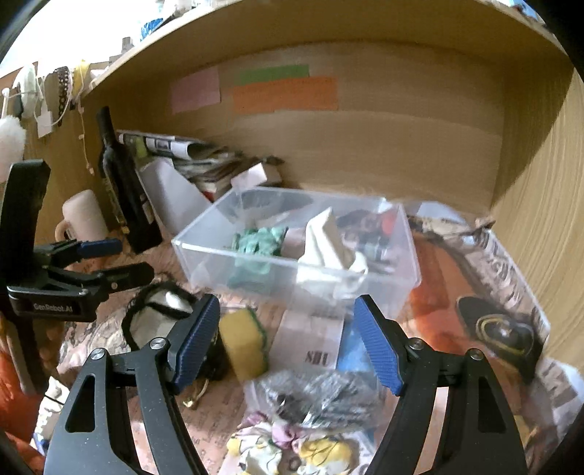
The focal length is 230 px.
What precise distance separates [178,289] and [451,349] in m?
0.291

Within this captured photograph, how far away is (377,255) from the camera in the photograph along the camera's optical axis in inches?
12.10

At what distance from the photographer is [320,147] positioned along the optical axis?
14.89 inches

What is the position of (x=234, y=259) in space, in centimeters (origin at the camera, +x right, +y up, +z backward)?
(-5.0, -1.6, -21.4)

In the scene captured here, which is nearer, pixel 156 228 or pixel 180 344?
pixel 180 344

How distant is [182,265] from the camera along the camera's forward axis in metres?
0.247

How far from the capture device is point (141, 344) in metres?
0.157

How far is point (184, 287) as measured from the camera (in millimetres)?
276

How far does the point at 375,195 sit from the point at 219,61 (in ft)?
1.351

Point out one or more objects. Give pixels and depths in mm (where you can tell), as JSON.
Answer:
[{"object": "crumpled green cloth", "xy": [261, 243], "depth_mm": 285}, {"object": "cluttered tabletop", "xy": [437, 277], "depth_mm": 255}, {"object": "yellow sponge", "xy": [245, 341], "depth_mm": 141}, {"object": "cream-white cloth", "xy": [328, 244], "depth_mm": 219}, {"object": "clear plastic box", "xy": [408, 256]}]

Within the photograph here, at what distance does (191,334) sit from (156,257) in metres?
0.315

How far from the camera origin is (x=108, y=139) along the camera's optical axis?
0.879ft

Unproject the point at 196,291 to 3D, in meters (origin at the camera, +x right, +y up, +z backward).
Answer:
(-0.116, -0.063, -0.269)

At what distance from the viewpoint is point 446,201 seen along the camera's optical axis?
0.335 m

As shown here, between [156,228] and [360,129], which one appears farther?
[156,228]

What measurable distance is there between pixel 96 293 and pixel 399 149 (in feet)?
1.404

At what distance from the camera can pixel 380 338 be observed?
0.081m

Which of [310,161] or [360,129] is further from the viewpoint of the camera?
[310,161]
